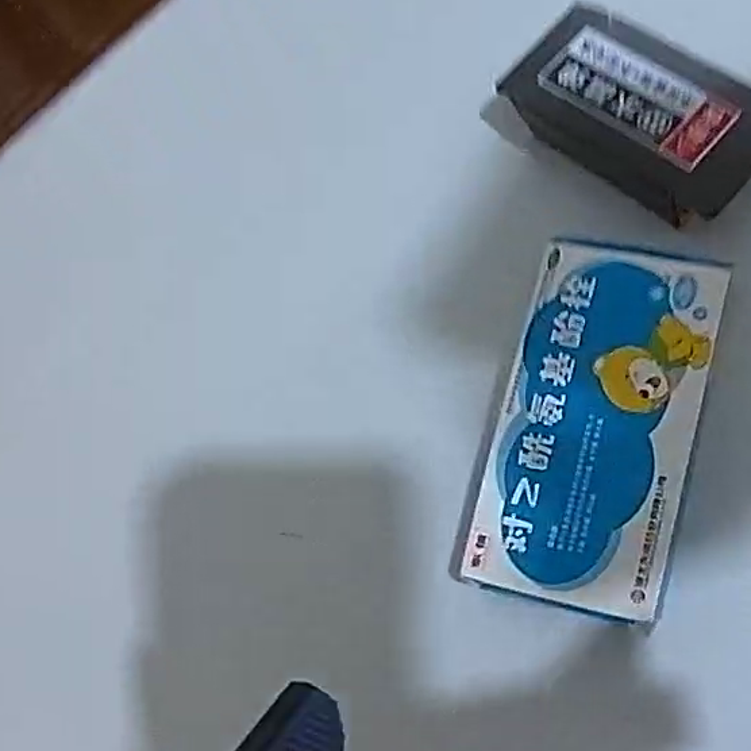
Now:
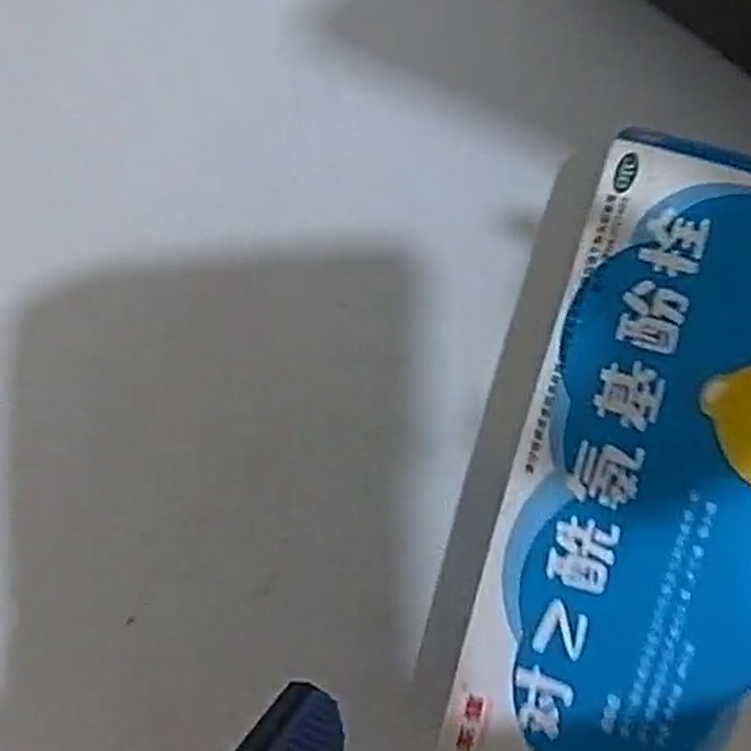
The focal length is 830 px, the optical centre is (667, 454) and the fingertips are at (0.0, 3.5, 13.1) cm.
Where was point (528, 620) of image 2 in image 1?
[509, 489]
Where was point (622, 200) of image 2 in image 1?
[552, 272]
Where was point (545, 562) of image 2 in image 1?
[517, 457]
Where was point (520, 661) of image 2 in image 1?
[505, 511]
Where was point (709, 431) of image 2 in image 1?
[598, 383]
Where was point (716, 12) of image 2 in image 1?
[604, 165]
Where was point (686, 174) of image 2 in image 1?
[583, 256]
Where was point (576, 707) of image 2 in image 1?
[534, 534]
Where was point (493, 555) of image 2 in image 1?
[491, 457]
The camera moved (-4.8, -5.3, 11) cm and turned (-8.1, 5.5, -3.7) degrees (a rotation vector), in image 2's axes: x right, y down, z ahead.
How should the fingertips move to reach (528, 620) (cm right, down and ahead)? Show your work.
Match in image 1: (509, 489)
Lens distortion: small
Corrected for the turn = (509, 489) rotated by (8.1, -5.5, 3.7) degrees = (425, 358)
Shift in y = 358 - 620 = -262 px
Pixels from centre = 358 - 454 = -96 px
Depth = (focal length * move down - pixels from centre * move ahead) / shift = (830 * (-5.3) - (-96) * 11) / (-262) = (-4399 - (-1056)) / (-262) = -3343 / (-262) = 12.8 cm
Right of the camera = (x - centre x) * depth / focal length = (528 - 667) * 12.8 / 830 = -2.1 cm
Down from the camera = (y - centre y) * depth / focal length = (620 - 454) * 12.8 / 830 = 2.6 cm
From the fingertips = (right, down, depth) - fingertips = (-2.1, 2.6, 12.8) - (0.0, 3.5, 13.1) = (-2.1, -0.9, -0.3) cm
Between the fingers? maybe
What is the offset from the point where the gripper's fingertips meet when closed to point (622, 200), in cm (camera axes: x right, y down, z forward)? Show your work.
Match in image 1: (552, 272)
Lens distortion: small
Corrected for the turn = (552, 272) rotated by (8.1, -5.5, 3.7) degrees = (479, 129)
Shift in x = 479 - 622 = -143 px
Pixels from centre = 479 - 667 = -188 px
Depth = (focal length * move right - pixels from centre * move ahead) / shift = (830 * (-4.8) - (-188) * 11) / (-143) = (-3984 - (-2068)) / (-143) = -1916 / (-143) = 13.4 cm
Right of the camera = (x - centre x) * depth / focal length = (622 - 667) * 13.4 / 830 = -0.7 cm
Down from the camera = (y - centre y) * depth / focal length = (200 - 454) * 13.4 / 830 = -4.1 cm
From the fingertips = (right, down, depth) - fingertips = (-0.7, -4.1, 13.4) - (0.0, 3.5, 13.1) = (-0.7, -7.6, 0.3) cm
Between the fingers? no
